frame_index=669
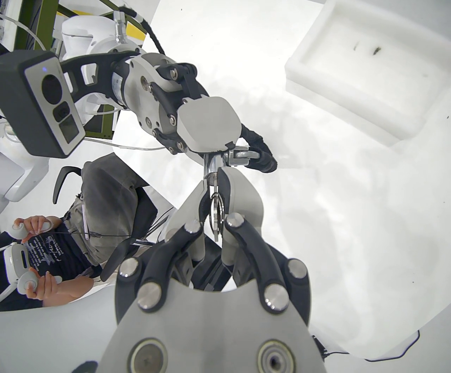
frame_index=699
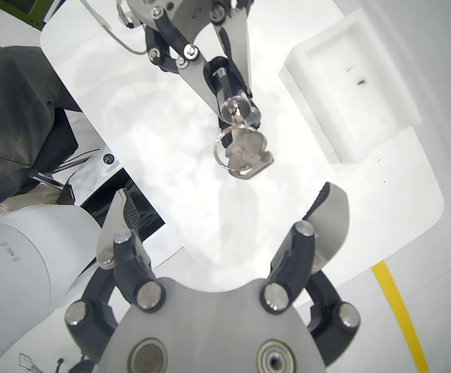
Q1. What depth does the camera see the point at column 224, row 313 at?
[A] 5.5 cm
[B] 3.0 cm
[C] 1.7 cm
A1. A

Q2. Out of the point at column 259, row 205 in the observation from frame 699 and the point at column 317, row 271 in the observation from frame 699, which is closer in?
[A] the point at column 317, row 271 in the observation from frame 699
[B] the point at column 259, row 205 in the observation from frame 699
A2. A

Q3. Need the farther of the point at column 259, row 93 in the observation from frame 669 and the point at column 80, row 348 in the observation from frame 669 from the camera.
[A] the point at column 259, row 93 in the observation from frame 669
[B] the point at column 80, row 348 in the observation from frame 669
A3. A

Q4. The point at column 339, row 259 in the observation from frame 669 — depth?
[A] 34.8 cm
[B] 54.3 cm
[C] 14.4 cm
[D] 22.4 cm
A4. A

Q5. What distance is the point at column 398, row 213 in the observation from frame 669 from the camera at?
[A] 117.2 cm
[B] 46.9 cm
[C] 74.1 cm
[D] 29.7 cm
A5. D

